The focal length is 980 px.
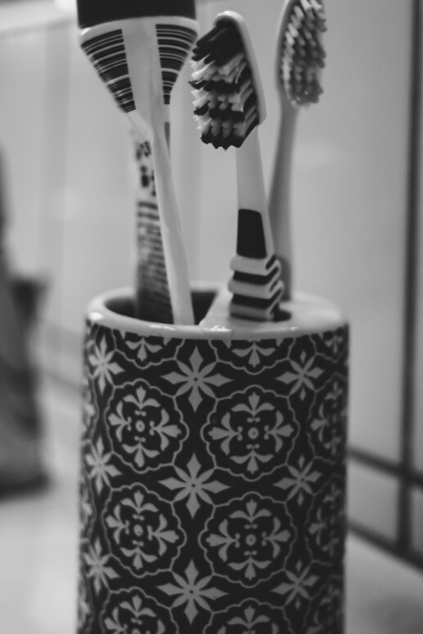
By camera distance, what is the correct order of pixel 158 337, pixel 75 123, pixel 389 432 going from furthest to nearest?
pixel 75 123 → pixel 389 432 → pixel 158 337

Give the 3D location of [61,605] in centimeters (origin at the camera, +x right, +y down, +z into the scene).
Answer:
(-7, 13, 43)

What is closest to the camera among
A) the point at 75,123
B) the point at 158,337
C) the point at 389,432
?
the point at 158,337

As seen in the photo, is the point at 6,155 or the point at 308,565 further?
the point at 6,155

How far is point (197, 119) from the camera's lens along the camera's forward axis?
28 centimetres

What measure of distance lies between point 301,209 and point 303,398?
216mm

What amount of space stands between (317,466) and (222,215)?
274 millimetres

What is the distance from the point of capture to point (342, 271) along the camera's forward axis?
1.58 ft

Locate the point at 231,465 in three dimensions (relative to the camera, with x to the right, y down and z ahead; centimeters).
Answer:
(1, 5, 30)

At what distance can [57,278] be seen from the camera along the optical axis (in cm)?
78

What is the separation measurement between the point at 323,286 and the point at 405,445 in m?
0.09

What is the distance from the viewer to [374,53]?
0.45 metres

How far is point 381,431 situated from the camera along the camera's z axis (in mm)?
466

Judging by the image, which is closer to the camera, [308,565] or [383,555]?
[308,565]

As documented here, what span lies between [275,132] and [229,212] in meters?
0.07

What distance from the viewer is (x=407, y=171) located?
1.43 feet

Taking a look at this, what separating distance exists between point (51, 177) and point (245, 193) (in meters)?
0.50

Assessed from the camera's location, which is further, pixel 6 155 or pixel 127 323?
pixel 6 155

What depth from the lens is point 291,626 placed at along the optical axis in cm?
31

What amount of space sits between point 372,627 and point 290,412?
15 cm

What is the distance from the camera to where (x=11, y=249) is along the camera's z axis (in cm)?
86

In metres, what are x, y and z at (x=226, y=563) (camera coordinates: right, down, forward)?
(0.00, 0.08, 0.30)

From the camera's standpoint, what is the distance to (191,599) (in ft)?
0.99
